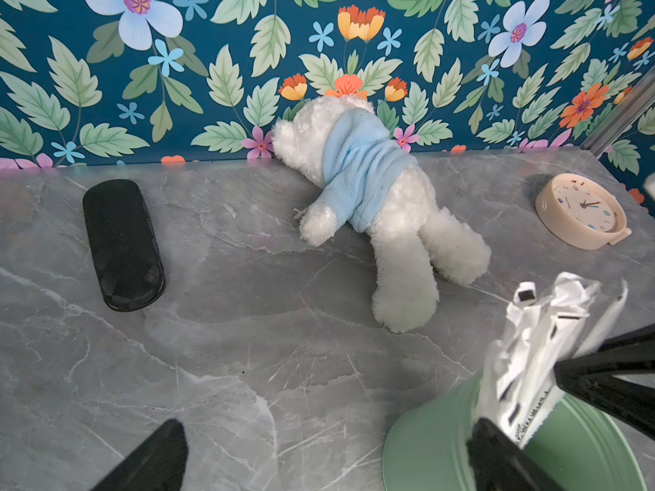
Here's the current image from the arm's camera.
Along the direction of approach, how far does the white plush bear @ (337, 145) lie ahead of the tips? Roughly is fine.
Approx. 33 cm
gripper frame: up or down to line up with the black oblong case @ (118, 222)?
Down
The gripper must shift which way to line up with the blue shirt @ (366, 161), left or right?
Right
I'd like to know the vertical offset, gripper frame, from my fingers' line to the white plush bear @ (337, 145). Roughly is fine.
2 cm up
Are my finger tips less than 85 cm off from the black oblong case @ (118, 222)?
Yes
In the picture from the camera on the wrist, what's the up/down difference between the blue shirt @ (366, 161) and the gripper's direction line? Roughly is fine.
1 cm up
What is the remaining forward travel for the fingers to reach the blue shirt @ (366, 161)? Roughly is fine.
Approx. 31 cm
